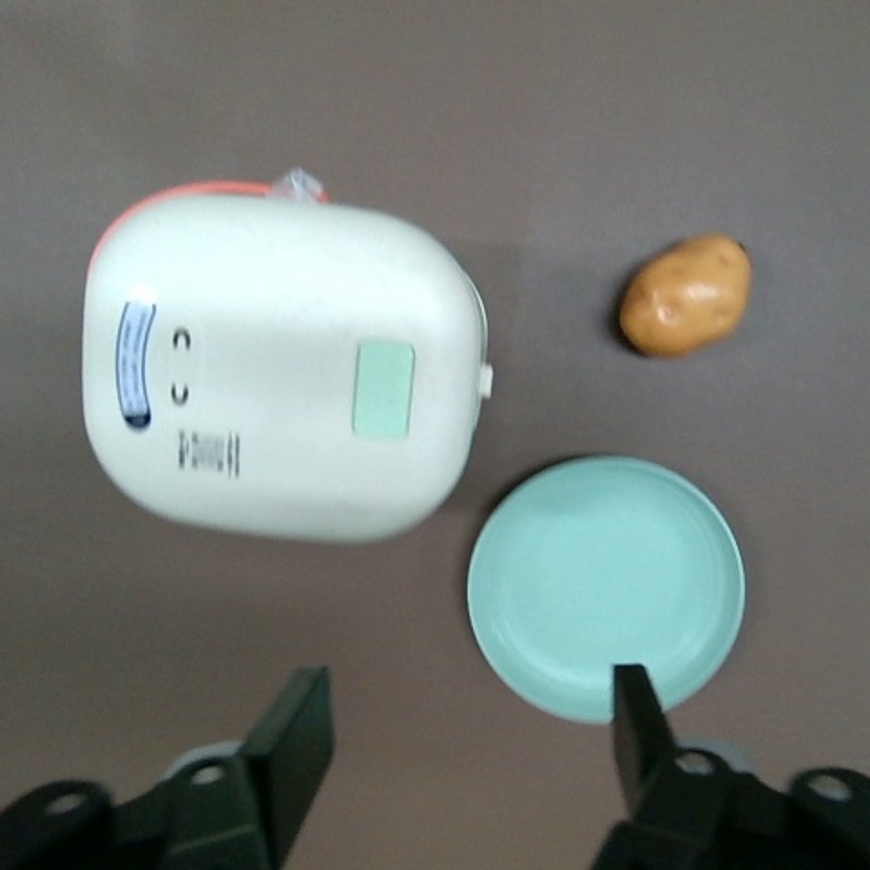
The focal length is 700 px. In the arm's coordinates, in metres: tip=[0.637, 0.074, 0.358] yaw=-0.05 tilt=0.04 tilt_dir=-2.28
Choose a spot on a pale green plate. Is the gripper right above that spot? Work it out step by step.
Pale green plate: pixel (608, 562)
Where the gripper would land: (522, 430)
Error right in the image: about 0.061 m
Error up in the image: about -0.098 m
Image right, in the arm's axes = (cos(yaw), sin(yaw)) = (cos(-0.05), sin(-0.05)) = (0.999, -0.050)
Image up, in the arm's axes = (-sin(yaw), cos(yaw)) = (0.050, 0.999)
Move = error right * image right + error up * image up = 0.061 * (0.999, -0.050) + (-0.098) * (0.050, 0.999) = (0.056, -0.101) m
Goal = tip + move = (0.637, 0.074) + (0.056, -0.101) = (0.693, -0.027) m
Length of the move = sqrt(0.056^2 + (-0.101)^2) = 0.115 m
Lined up (within 0.02 m)? 0.115 >= 0.02, so no
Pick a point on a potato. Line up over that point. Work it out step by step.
Potato: pixel (684, 303)
Where the gripper would land: (522, 430)
Error right in the image: about 0.105 m
Error up in the image: about 0.087 m
Image right, in the arm's axes = (cos(yaw), sin(yaw)) = (cos(-0.05), sin(-0.05)) = (0.999, -0.050)
Image up, in the arm's axes = (-sin(yaw), cos(yaw)) = (0.050, 0.999)
Move = error right * image right + error up * image up = 0.105 * (0.999, -0.050) + 0.087 * (0.050, 0.999) = (0.109, 0.082) m
Goal = tip + move = (0.637, 0.074) + (0.109, 0.082) = (0.746, 0.156) m
Length of the move = sqrt(0.109^2 + 0.082^2) = 0.136 m
Lined up to begin with (within 0.02 m)? 0.136 >= 0.02, so no
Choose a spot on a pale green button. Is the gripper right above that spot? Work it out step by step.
Pale green button: pixel (381, 406)
Where the gripper would land: (522, 430)
Error right in the image: about -0.058 m
Error up in the image: about 0.041 m
Image right, in the arm's axes = (cos(yaw), sin(yaw)) = (cos(-0.05), sin(-0.05)) = (0.999, -0.050)
Image up, in the arm's axes = (-sin(yaw), cos(yaw)) = (0.050, 0.999)
Move = error right * image right + error up * image up = -0.058 * (0.999, -0.050) + 0.041 * (0.050, 0.999) = (-0.056, 0.044) m
Goal = tip + move = (0.637, 0.074) + (-0.056, 0.044) = (0.581, 0.118) m
Length of the move = sqrt((-0.056)^2 + 0.044^2) = 0.071 m
Lined up (within 0.02 m)? 0.071 >= 0.02, so no
